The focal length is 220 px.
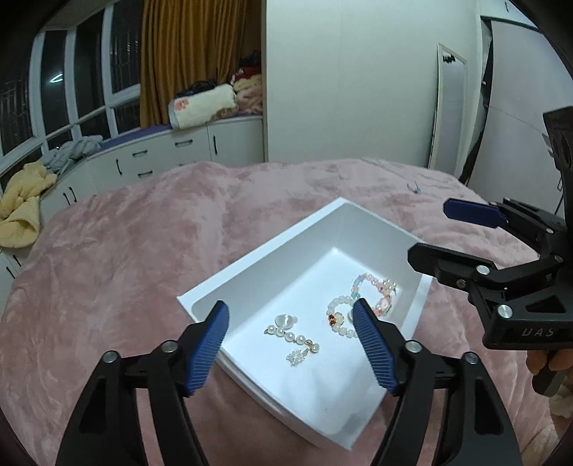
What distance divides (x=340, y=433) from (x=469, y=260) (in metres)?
0.14

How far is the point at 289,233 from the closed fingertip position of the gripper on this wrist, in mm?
145

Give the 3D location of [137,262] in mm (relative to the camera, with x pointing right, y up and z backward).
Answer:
(-241, -23, -291)

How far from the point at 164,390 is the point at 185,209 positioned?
401mm

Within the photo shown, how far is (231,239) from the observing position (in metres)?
0.40

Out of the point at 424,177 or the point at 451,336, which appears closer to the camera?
the point at 451,336

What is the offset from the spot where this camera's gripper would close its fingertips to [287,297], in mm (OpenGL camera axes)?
(-2, -38, -184)

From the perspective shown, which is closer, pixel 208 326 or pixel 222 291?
pixel 208 326

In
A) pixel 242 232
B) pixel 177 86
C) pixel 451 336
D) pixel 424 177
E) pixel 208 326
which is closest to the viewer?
pixel 208 326

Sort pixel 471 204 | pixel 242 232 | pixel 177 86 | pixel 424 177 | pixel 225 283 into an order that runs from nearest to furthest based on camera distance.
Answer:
pixel 471 204
pixel 225 283
pixel 242 232
pixel 424 177
pixel 177 86

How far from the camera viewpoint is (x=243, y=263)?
0.722 feet

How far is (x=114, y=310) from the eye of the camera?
0.24m

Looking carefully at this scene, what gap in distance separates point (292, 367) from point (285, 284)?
11.9cm

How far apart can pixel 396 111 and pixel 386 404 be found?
150.5 cm

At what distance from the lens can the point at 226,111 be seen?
3.862 ft

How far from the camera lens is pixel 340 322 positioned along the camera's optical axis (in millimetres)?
287

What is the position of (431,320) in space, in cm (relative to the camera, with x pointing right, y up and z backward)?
(22.9, -11.6, -28.4)

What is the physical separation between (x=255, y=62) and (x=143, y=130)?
1087 mm

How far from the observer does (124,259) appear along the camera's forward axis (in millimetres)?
303

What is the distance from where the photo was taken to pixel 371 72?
0.90m

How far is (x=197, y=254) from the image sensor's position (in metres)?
0.33

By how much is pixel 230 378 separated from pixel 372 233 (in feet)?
0.97

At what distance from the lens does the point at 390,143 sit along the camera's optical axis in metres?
1.24

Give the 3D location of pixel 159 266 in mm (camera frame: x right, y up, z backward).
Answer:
(-190, -28, -285)

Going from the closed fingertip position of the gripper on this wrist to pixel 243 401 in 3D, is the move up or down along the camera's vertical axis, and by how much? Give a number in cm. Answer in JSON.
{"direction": "down", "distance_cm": 13.6}

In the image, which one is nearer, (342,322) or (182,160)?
(342,322)

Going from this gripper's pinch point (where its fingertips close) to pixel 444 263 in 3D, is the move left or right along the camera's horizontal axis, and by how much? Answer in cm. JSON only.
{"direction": "right", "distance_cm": 8.4}
